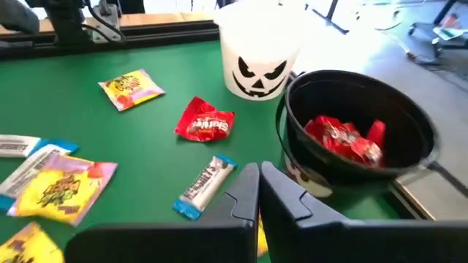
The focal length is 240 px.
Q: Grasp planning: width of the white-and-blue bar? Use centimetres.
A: 2.8 centimetres
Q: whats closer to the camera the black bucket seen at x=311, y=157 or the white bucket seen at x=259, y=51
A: The black bucket
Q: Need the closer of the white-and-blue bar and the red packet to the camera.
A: The white-and-blue bar
